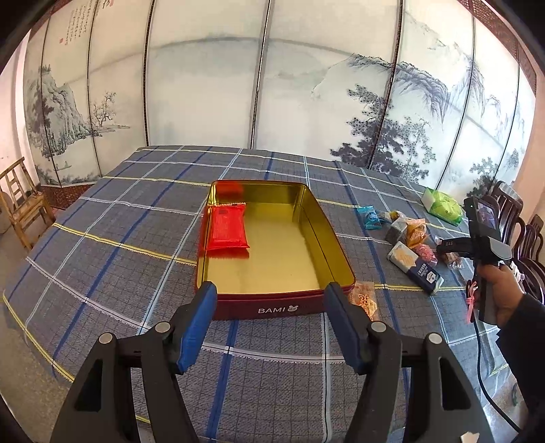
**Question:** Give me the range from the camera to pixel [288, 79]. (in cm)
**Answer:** About 62.0 cm.

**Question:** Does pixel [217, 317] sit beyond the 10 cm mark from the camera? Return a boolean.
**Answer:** True

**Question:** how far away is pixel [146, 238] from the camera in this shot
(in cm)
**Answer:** About 29.7 cm.

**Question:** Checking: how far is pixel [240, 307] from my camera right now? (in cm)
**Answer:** About 20.3 cm.

